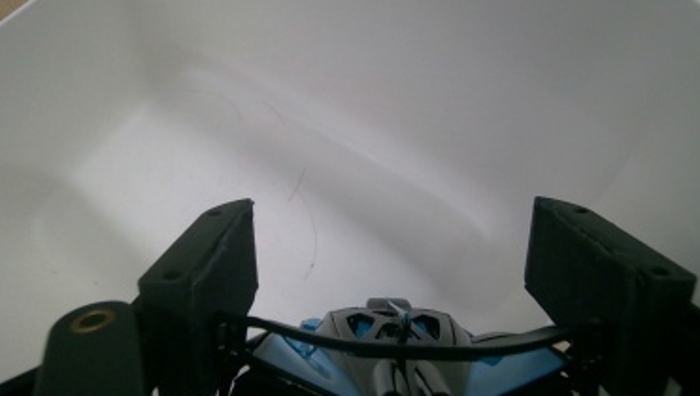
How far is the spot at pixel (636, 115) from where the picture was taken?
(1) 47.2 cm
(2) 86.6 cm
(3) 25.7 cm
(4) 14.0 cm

(4)

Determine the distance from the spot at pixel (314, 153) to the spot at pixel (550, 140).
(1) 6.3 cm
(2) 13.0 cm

(2)

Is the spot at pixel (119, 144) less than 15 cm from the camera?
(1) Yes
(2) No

(2)

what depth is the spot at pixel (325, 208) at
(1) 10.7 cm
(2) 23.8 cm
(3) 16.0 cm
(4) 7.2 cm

(2)

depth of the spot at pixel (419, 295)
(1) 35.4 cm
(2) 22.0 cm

(2)

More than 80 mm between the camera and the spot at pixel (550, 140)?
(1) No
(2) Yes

(2)

